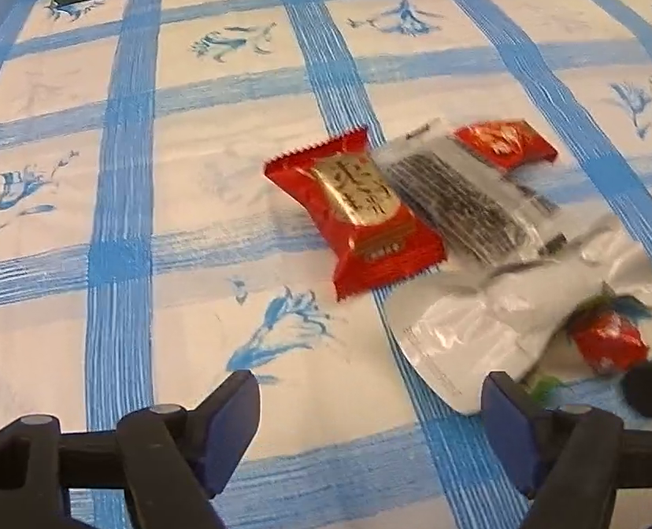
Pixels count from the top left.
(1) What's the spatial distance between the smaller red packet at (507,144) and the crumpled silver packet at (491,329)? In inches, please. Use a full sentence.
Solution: distance from the smaller red packet at (507,144) to the crumpled silver packet at (491,329) is roughly 4.3 inches
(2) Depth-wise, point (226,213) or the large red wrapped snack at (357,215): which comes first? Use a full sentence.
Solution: Measured from the camera, the closer of point (226,213) and the large red wrapped snack at (357,215) is the large red wrapped snack at (357,215).
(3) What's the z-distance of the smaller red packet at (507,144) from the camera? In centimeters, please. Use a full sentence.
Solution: The camera sees the smaller red packet at (507,144) at a depth of 26.2 centimeters.
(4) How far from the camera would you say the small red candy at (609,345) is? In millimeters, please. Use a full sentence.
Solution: The depth of the small red candy at (609,345) is 188 millimeters.
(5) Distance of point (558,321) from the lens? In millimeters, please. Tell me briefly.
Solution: The camera sees point (558,321) at a depth of 185 millimeters.
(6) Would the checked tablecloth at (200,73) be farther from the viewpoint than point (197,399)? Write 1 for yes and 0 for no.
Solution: 1
